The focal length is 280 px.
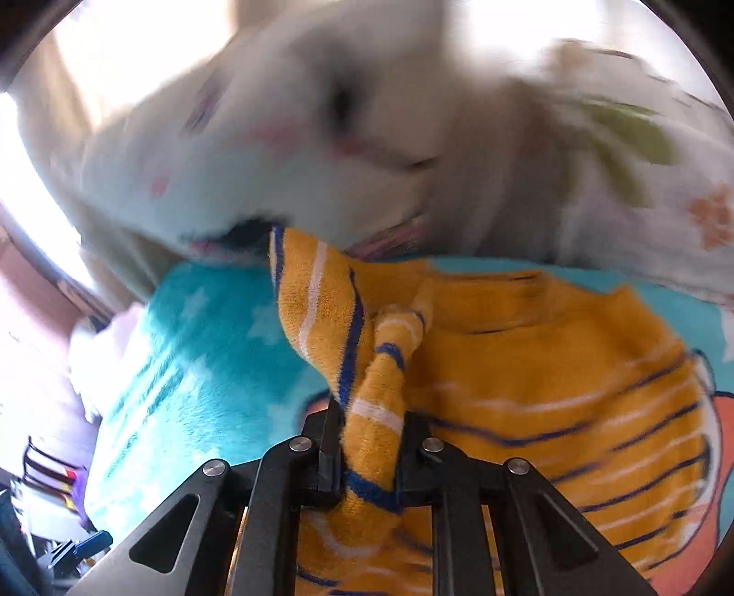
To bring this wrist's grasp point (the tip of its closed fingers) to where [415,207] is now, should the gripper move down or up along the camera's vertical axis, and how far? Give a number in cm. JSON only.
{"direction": "up", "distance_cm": 13.2}

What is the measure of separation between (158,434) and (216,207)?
29.5 cm

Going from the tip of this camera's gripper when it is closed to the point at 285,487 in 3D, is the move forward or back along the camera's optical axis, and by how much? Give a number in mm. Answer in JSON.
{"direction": "back", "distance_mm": 69}

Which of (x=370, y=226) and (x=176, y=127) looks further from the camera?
(x=370, y=226)

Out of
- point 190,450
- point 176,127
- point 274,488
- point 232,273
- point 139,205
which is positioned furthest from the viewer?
point 232,273

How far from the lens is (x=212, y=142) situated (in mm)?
139

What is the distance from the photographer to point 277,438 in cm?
23.7

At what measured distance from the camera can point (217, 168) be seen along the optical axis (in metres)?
0.160

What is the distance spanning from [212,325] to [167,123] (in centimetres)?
27.2

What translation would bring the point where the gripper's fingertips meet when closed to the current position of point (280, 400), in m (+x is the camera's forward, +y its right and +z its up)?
(0.130, -0.081, -0.047)

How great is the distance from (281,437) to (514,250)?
0.287 meters

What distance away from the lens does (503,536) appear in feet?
0.168

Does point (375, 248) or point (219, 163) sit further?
point (375, 248)

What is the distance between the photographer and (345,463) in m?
0.076

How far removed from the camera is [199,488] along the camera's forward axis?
5.6 centimetres

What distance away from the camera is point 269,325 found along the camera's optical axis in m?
0.310

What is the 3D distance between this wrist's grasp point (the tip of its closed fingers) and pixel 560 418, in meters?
0.144

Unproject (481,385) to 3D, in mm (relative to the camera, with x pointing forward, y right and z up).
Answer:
(181, 83, -50)

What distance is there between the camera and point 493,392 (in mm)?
176

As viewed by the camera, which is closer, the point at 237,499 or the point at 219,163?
the point at 237,499

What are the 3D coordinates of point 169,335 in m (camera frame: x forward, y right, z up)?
(0.364, -0.298, -0.032)

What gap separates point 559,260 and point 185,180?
33.2cm

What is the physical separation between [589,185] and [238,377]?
0.370 metres

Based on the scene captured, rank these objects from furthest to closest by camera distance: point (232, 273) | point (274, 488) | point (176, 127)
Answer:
point (232, 273)
point (176, 127)
point (274, 488)

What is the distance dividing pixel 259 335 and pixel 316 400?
10.9 centimetres

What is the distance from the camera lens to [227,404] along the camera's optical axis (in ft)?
0.887

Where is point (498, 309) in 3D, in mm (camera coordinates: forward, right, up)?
(210, 110, 4)
